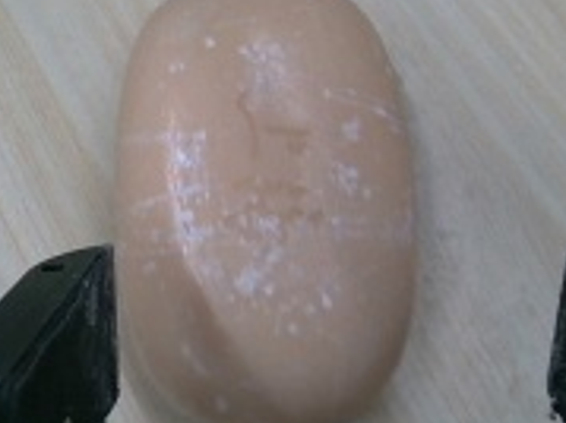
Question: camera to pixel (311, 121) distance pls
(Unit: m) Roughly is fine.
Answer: 0.13 m

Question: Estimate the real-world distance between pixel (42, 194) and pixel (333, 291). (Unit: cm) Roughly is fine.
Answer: 7 cm

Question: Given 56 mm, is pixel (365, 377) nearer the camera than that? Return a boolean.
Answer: false

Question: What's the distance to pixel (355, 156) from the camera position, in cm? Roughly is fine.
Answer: 13 cm

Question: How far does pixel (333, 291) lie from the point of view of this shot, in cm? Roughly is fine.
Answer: 12 cm

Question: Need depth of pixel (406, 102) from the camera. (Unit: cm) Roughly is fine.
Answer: 16 cm

